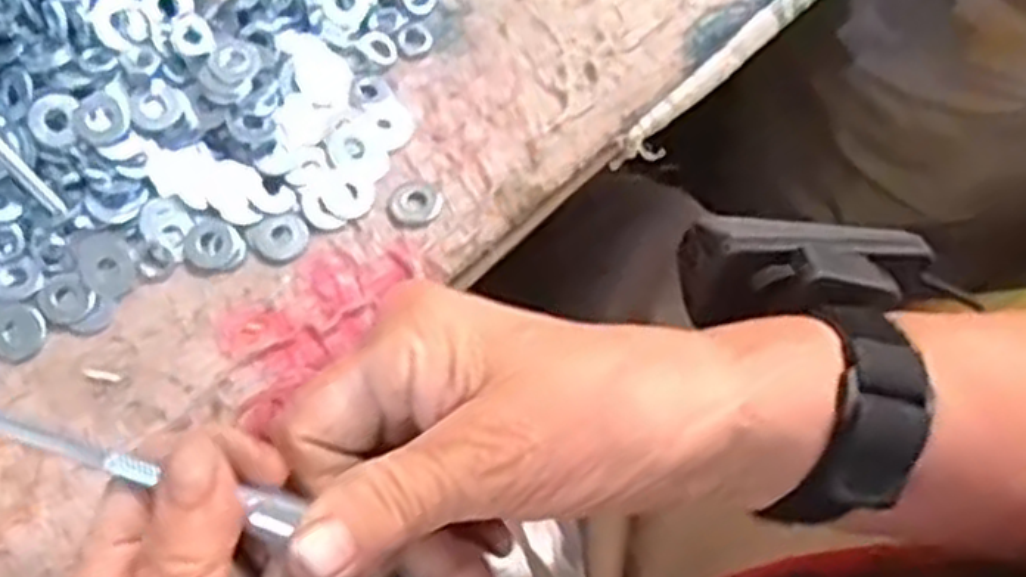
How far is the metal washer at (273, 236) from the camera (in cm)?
35.8
